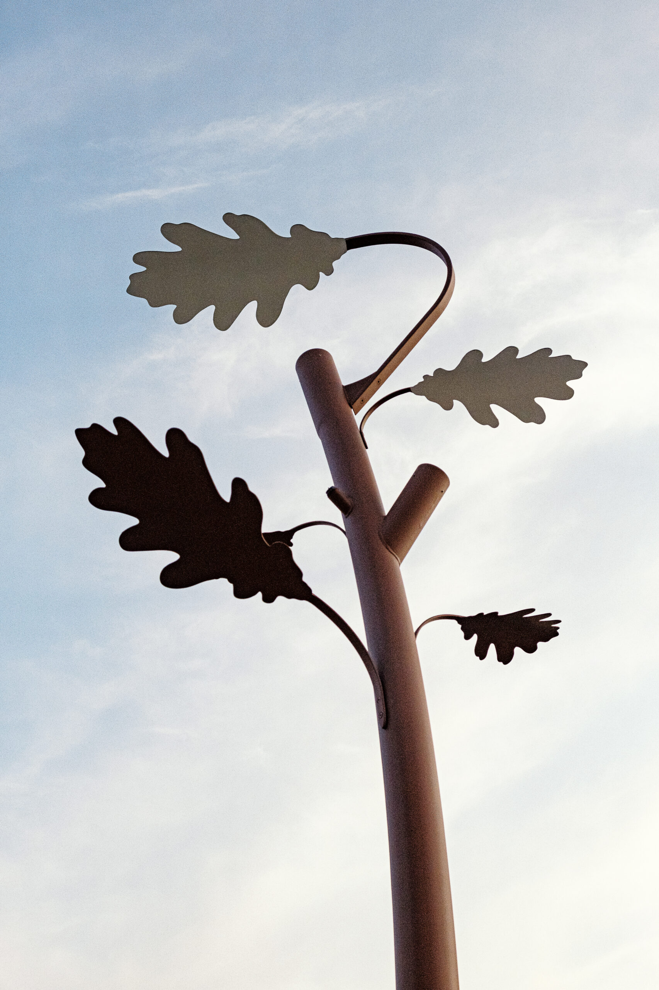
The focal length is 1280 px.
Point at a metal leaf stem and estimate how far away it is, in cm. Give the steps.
Position in the image: (361, 653)
Endpoints: (316, 595), (386, 727)
Apparent size = √((386 − 316)² + (727 − 595)²) = 149 px
Actual size ≈ 47.9 cm
Distance = focal length × actual size ÷ apparent size = 1280 × 47.9 ÷ 149 = 411.5 cm
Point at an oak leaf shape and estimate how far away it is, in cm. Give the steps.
Position in the image: (186, 513)
Endpoints: (77, 430), (307, 598)
Apparent size = √((307 − 77)² + (598 − 430)²) = 285 px
Actual size ≈ 85.6 cm
Distance = focal length × actual size ÷ apparent size = 1280 × 85.6 ÷ 285 = 384.4 cm
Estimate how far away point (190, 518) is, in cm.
387.1
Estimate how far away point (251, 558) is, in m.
3.907
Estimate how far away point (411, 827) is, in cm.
388.2
